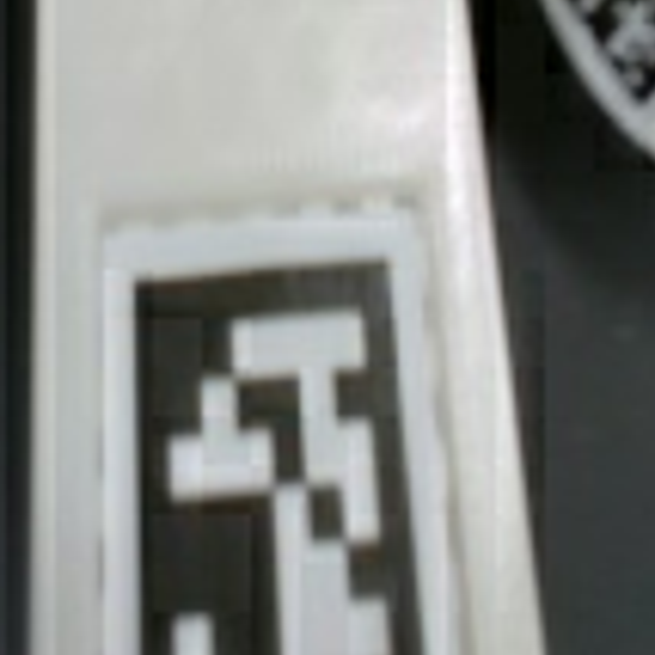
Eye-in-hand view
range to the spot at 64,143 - 8.0 centimeters.
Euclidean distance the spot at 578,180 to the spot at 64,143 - 14.6 centimeters.
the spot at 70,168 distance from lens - 7.9 centimeters.
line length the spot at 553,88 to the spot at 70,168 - 14.7 centimeters.
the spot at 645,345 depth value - 20.4 centimeters.
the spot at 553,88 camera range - 20.8 centimeters.
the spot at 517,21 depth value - 20.8 centimeters.
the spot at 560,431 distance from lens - 19.9 centimeters.
